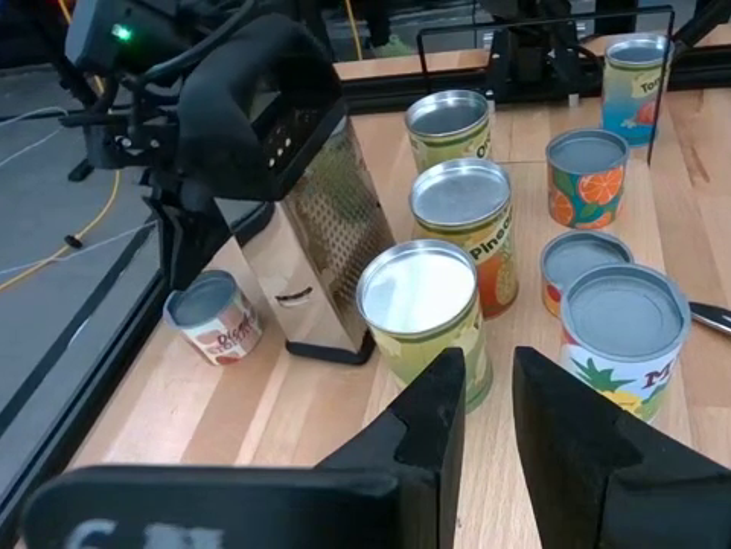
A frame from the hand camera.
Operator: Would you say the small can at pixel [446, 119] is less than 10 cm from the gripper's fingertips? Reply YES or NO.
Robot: NO
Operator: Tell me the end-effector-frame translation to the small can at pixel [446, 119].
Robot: 0.6 cm to the left, 4.1 cm up, 31.2 cm forward
